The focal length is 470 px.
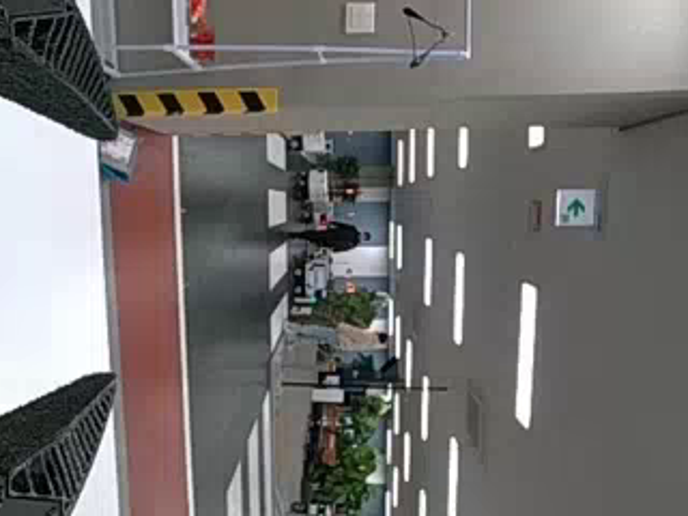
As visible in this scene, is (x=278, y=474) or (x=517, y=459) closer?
(x=517, y=459)

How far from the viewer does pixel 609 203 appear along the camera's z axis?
2966 mm

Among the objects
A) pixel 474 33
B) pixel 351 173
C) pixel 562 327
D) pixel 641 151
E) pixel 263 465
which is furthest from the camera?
pixel 351 173

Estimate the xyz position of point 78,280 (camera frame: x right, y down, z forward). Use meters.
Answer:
(-0.298, 0.026, 0.496)

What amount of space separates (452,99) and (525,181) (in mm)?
2520

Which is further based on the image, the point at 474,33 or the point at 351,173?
the point at 351,173

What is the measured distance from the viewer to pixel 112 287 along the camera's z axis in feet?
7.112

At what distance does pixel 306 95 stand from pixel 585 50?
1.163 m

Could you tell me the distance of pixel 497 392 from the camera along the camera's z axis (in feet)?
16.574

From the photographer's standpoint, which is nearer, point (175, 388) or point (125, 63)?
point (125, 63)

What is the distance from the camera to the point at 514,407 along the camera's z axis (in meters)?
4.534

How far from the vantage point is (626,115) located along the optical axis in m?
2.411

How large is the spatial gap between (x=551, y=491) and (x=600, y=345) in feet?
4.688

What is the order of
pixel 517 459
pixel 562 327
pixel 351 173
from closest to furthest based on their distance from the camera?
pixel 562 327 < pixel 517 459 < pixel 351 173

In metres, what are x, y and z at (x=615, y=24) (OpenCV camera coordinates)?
(1.096, -0.947, 1.976)

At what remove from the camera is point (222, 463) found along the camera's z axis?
418.3cm

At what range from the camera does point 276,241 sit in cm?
731.2

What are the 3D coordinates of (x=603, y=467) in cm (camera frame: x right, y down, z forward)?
(159.5, 130.0, 302.3)

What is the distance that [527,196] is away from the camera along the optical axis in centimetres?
426.9

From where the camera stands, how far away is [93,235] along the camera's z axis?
529mm

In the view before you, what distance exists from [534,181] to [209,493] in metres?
3.805

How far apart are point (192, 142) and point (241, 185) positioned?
1600mm

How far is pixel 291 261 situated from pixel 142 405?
22.780 ft
